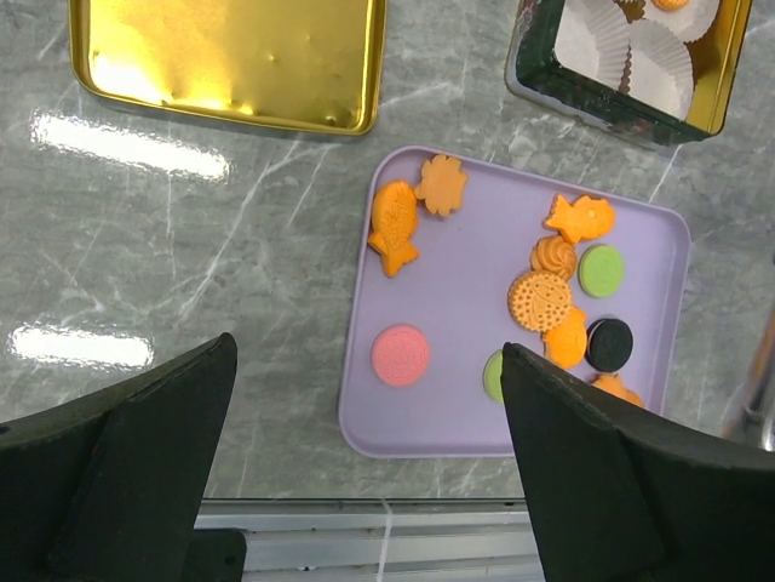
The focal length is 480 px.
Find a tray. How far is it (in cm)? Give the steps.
Pixel: (288, 63)
Edge pixels: (74, 67), (380, 67)
Span in pixels = 380 − 74 = 306 px
Actual span ≈ 17.9 cm
Distance from the camera = focal length × actual span / span in pixels = 480 × 17.9 / 306 = 28.1 cm
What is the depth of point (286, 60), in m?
0.30
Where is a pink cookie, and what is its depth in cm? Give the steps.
Pixel: (400, 351)
Edge pixels: (400, 325), (400, 387)
Span in pixels = 387 − 325 = 62 px
Actual span ≈ 4.5 cm
Distance from the camera = focal length × actual span / span in pixels = 480 × 4.5 / 62 = 34.8 cm
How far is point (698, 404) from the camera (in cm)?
46.8
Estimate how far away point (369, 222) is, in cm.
32.1
